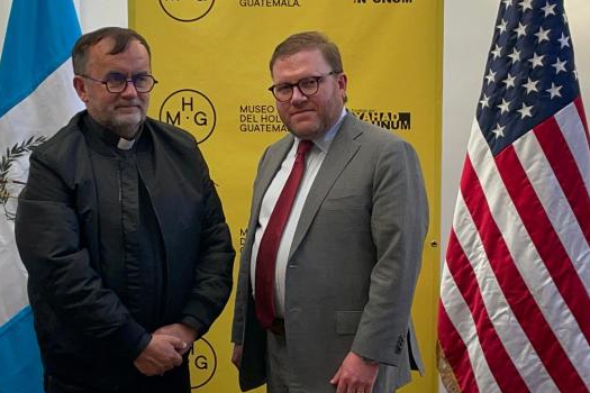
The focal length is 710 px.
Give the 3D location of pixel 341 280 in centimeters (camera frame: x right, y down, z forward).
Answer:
(11, 21, 178)

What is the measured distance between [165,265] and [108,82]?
0.49 meters

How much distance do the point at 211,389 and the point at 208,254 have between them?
1138 millimetres

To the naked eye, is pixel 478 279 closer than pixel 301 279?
No

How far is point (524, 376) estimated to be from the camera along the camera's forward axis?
2.31 meters

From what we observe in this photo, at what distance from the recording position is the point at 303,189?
74.0 inches

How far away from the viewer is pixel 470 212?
2.41m

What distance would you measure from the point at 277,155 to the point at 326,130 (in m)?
0.20

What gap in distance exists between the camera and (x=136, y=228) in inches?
70.6

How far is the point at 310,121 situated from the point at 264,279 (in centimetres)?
43

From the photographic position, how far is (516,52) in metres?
2.36

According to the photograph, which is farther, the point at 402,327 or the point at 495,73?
the point at 495,73

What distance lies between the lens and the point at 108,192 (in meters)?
1.80

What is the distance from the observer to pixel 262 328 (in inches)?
77.1

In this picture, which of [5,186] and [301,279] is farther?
[5,186]

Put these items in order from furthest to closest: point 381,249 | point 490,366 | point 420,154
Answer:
point 420,154
point 490,366
point 381,249

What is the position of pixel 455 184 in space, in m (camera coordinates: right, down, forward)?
(0.66, -0.05, 2.93)

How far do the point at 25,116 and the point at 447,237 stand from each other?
1.70 meters

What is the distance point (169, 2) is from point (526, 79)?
1390 millimetres

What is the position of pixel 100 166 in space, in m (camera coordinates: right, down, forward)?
(-0.50, -0.08, 1.82)

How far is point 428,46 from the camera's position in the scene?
9.10 ft

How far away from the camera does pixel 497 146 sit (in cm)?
237

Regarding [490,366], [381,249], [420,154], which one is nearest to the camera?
[381,249]
